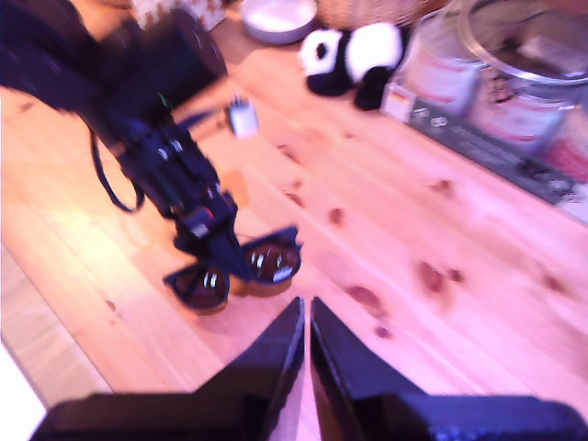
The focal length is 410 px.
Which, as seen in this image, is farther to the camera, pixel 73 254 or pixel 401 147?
pixel 401 147

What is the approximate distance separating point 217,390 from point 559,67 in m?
0.536

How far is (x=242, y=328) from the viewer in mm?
421

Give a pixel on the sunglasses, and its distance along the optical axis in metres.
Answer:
[208, 287], 0.382 metres

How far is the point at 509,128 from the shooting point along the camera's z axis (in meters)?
0.490

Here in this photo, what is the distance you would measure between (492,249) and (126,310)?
1.335ft

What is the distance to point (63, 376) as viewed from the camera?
0.392 m

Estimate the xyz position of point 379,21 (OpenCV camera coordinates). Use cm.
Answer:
(11.9, -30.1, 62.4)

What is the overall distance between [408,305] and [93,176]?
1.344ft

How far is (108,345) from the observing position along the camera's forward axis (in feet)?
1.340

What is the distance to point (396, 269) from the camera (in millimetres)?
462

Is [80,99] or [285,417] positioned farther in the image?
[80,99]

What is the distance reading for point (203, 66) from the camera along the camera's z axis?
290 mm

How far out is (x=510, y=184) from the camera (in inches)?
20.97

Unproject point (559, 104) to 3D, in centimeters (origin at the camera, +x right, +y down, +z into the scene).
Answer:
(27.8, -12.7, 44.7)

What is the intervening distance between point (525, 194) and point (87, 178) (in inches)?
21.61

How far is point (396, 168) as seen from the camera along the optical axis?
543 mm

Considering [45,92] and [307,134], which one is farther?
[307,134]
